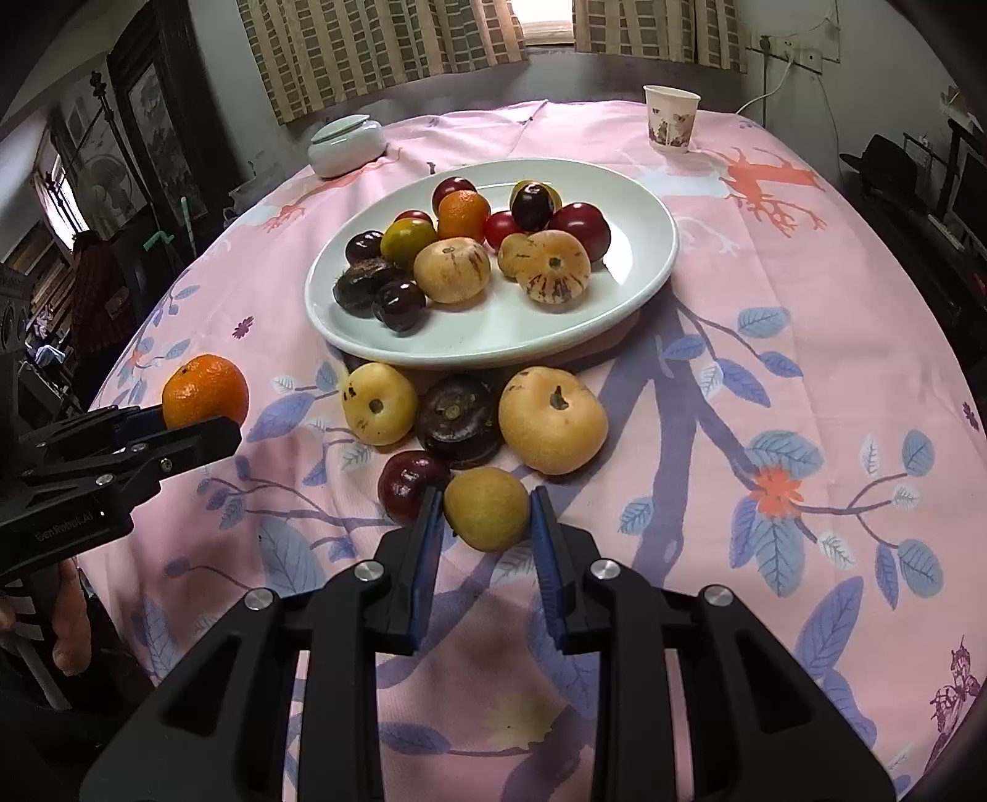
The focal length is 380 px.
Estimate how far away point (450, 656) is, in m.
0.119
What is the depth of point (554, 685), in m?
0.108
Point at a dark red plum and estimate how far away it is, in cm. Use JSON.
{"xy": [411, 485], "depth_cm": 14.8}
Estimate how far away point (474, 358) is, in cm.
16.1
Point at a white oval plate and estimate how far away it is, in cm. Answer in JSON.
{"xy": [642, 213], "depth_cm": 23.0}
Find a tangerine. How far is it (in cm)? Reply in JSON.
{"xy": [205, 390], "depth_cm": 13.0}
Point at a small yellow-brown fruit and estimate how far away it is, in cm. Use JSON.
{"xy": [486, 508], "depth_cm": 11.1}
